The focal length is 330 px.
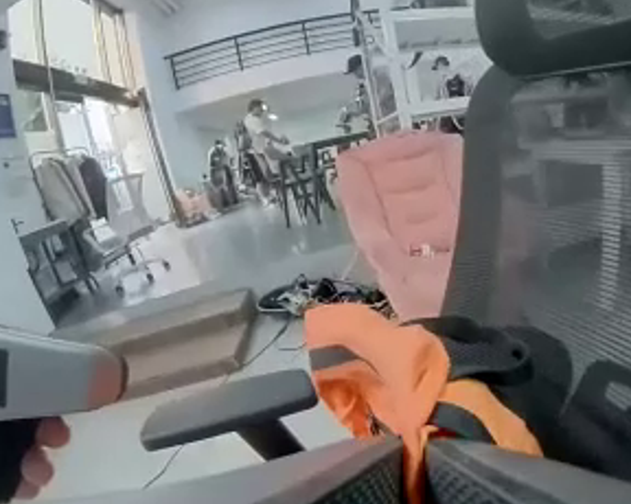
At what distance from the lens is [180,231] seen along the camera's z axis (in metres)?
5.287

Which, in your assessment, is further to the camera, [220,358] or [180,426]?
[220,358]

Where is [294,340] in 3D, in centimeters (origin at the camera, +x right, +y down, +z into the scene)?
(-12.4, 48.2, 180.5)

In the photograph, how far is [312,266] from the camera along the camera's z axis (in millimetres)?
2222

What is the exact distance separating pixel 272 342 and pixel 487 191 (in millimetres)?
1687

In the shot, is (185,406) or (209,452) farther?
(209,452)

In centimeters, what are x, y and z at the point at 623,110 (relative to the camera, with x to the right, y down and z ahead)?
(22.6, -11.7, 17.3)

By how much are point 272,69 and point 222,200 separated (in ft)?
10.051

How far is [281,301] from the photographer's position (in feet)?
6.776

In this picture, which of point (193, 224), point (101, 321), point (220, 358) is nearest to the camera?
point (220, 358)

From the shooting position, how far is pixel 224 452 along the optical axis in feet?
3.997

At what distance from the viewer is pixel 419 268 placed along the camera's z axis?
3.626ft

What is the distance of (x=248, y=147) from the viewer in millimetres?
4938

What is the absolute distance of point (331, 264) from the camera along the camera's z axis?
2204 mm

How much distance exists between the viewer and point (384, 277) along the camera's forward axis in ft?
3.563

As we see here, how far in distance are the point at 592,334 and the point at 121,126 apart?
666.1 cm

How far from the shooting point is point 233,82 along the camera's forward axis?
6951mm

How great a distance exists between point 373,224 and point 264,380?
3.056ft

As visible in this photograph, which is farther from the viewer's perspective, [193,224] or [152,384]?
[193,224]

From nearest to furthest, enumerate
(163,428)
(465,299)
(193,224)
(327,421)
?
(465,299) → (163,428) → (327,421) → (193,224)

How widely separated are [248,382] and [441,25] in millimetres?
1704

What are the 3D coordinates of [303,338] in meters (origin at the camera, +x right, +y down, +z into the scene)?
(-0.075, 0.468, 1.794)

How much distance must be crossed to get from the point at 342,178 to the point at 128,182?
223.6cm
